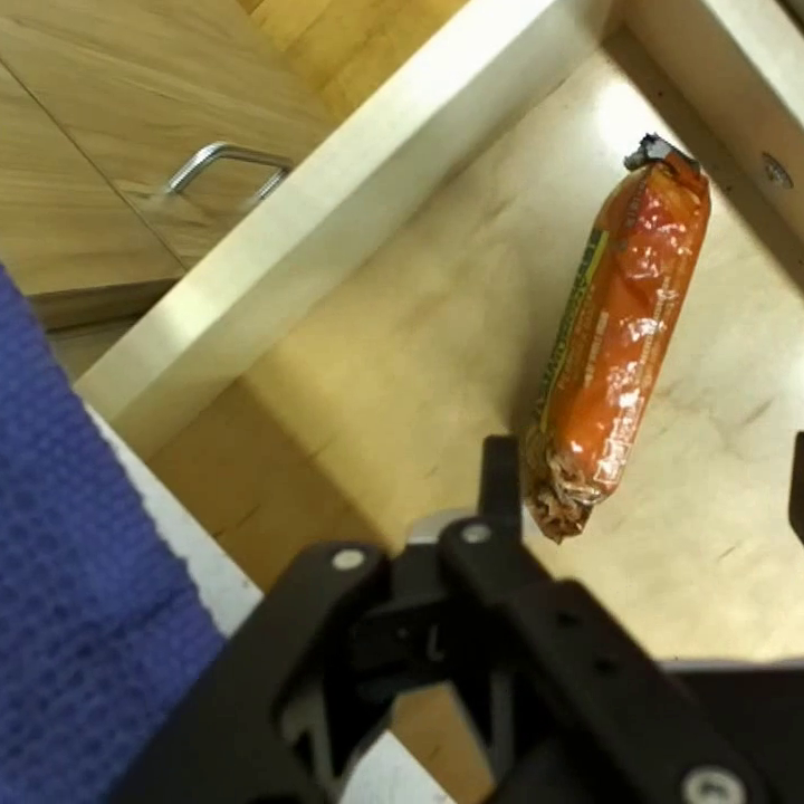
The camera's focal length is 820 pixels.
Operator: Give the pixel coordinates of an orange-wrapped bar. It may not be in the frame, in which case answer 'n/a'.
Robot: (620, 335)
